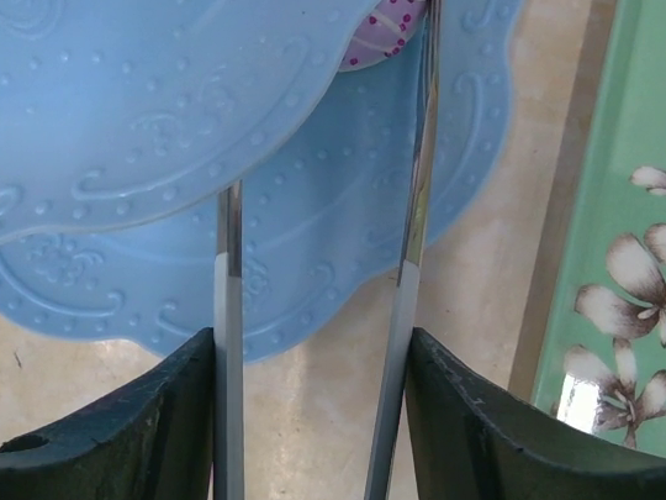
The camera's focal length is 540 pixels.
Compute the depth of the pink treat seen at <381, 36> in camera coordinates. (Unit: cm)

It's 17.2 centimeters away.

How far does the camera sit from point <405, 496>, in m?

It's roughly 0.198 meters from the lens.

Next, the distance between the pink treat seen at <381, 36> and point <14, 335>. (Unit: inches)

Roughly 7.7 inches.

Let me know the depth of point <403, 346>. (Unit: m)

Somewhere near 0.148 meters.

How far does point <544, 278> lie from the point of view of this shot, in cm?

I'd estimate 19.7 centimeters.

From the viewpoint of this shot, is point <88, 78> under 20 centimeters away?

Yes

